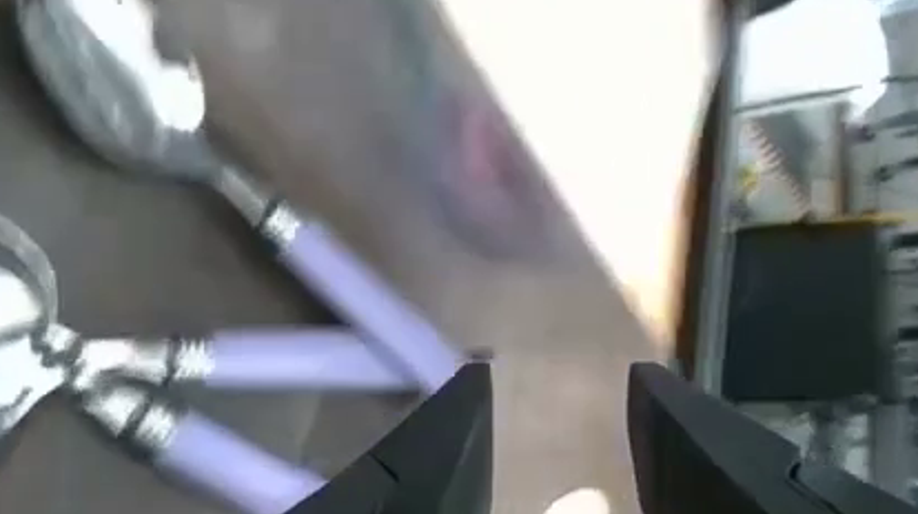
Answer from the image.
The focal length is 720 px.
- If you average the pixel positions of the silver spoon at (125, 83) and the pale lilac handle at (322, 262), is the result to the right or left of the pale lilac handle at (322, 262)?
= left
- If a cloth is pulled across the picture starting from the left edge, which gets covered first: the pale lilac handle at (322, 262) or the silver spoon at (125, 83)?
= the silver spoon
